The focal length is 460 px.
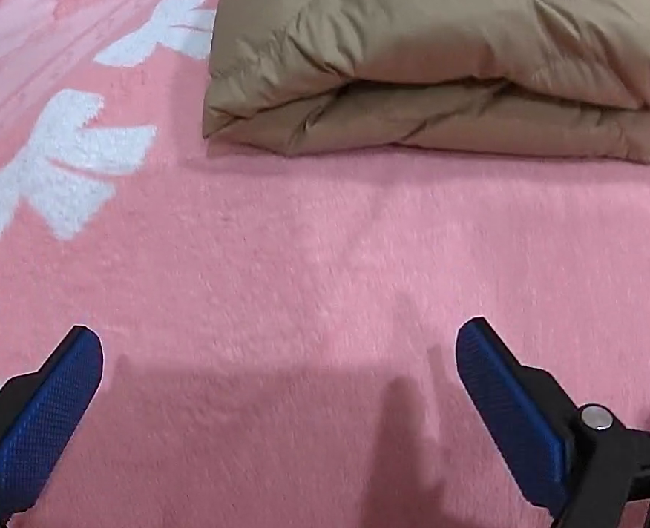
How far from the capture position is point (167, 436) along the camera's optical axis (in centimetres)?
13.0

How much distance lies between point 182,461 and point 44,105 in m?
0.233

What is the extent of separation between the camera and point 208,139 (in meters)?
0.192

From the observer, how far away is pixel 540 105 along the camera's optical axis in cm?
17.2

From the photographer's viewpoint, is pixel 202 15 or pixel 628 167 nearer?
pixel 628 167

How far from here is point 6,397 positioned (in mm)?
76

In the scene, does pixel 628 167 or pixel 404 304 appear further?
pixel 628 167

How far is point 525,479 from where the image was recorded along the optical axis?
0.259 ft

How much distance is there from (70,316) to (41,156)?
0.108 meters

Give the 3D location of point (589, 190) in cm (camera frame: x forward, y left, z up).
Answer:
(18.5, -12.3, 2.9)

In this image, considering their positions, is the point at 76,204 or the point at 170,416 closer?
the point at 170,416

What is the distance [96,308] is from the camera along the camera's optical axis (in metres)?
0.156

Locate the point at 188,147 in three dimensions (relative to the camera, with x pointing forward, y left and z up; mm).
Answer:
(208, 66, 55)

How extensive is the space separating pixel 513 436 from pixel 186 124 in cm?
20.5

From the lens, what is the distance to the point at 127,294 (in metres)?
0.160

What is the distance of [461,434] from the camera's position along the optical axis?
5.13 inches

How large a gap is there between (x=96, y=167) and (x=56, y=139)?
43mm
